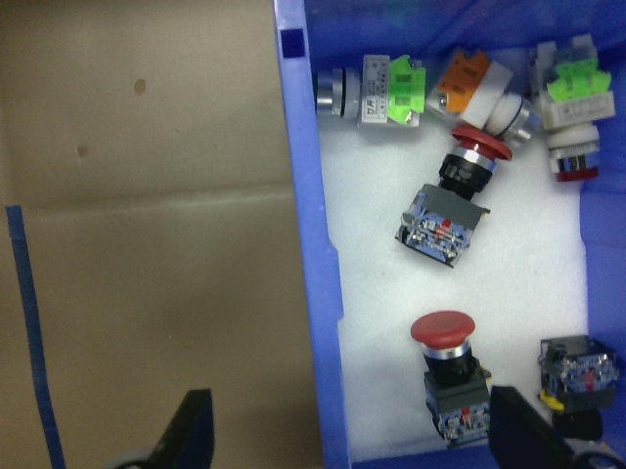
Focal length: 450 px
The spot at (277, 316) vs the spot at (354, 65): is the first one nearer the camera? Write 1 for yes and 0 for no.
0
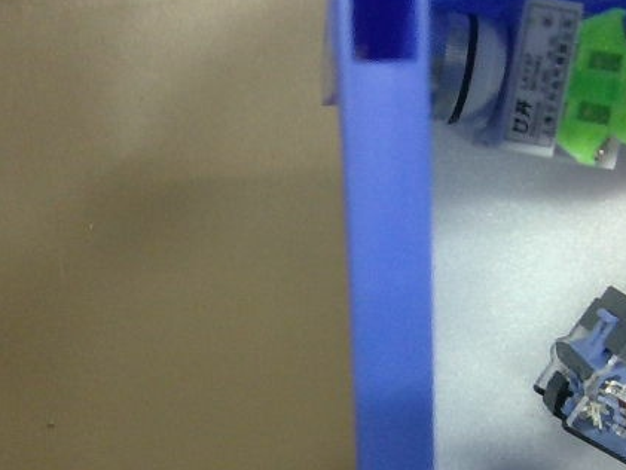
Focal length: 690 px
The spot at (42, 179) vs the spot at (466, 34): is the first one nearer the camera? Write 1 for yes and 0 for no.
0
